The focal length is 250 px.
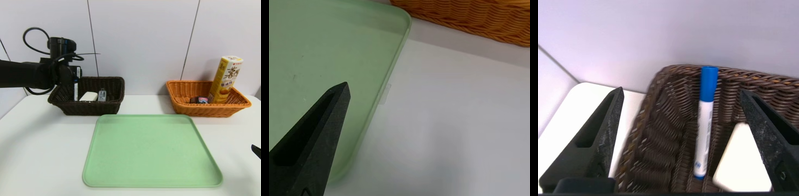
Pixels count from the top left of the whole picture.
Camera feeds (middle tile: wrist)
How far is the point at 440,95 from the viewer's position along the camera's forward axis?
0.966 ft

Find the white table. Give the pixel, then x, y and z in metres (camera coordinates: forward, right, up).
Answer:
(463,134), at (0.265, 0.069, -0.039)

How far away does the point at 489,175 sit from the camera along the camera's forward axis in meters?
0.24

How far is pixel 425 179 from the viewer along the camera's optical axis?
237mm

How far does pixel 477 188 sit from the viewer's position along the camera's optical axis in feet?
0.76

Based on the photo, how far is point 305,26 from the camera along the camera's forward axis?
0.35 metres

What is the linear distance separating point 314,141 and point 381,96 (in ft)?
0.69

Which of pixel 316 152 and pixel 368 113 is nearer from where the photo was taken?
pixel 316 152

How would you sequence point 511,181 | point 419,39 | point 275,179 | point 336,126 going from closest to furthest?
point 275,179
point 336,126
point 511,181
point 419,39

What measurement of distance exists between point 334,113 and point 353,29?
274mm

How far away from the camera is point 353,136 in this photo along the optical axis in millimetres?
261

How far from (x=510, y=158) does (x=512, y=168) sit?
0.01m

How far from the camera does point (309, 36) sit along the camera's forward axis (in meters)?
0.34

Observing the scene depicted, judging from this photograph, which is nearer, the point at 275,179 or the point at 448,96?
the point at 275,179

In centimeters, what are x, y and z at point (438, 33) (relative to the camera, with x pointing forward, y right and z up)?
(35.7, 5.7, 9.3)

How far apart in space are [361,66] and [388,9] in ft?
0.36

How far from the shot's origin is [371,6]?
376 millimetres

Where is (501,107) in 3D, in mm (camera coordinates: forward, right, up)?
(286, 121, -11)
